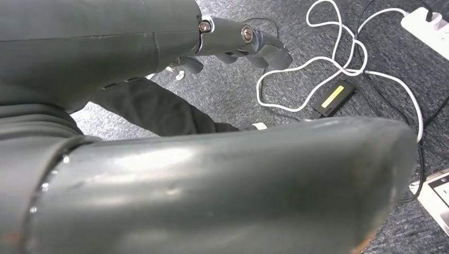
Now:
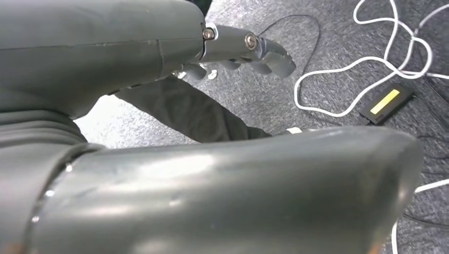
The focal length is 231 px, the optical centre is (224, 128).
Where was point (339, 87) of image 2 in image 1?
[295, 84]
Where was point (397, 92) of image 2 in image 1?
[342, 88]
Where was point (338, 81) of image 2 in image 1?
[294, 79]
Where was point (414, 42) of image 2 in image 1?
[355, 44]
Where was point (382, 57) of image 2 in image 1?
[330, 57]
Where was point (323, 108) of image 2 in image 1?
[282, 104]
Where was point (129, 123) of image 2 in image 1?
[98, 126]
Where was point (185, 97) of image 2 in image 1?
[152, 96]
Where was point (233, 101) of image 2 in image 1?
[200, 100]
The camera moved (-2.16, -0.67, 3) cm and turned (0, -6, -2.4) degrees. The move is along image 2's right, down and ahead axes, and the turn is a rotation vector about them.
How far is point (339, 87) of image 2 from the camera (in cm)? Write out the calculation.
Match in image 1: (295, 84)
Lens distortion: small
With the camera's turn undone = (295, 84) rotated by (0, 6, 2.4) degrees = (324, 86)
Parallax in x = 324 − 339 = -15 px
Pixels from centre = 324 − 224 = 100 px
Depth = (focal length × move right − pixels from centre × move ahead) / parallax = (231 × (-2.16) − 100 × 3) / (-15) = (-498.96 − 300) / (-15) = -798.96 / (-15) = 53.3 cm
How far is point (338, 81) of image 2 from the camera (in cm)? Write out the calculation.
Match in image 1: (294, 79)
Lens distortion: small
With the camera's turn undone = (294, 79) rotated by (0, 6, 2.4) degrees = (323, 81)
Parallax in x = 323 − 338 = -15 px
Pixels from centre = 323 − 224 = 99 px
Depth = (focal length × move right − pixels from centre × move ahead) / parallax = (231 × (-2.16) − 99 × 3) / (-15) = (-498.96 − 297) / (-15) = -795.96 / (-15) = 53.1 cm
